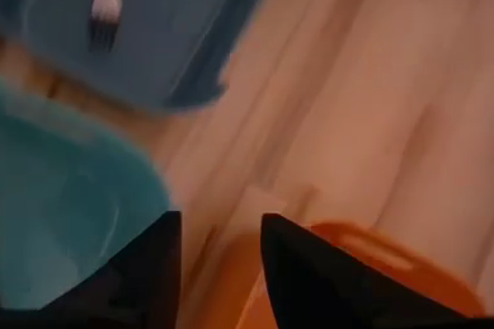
Lateral avoidance of the teal bin at pixel [80, 198]: which direction should the gripper move? -> Right
moving the gripper 50 cm forward: do the fingertips end up short of the teal bin at pixel [80, 198]? -> No
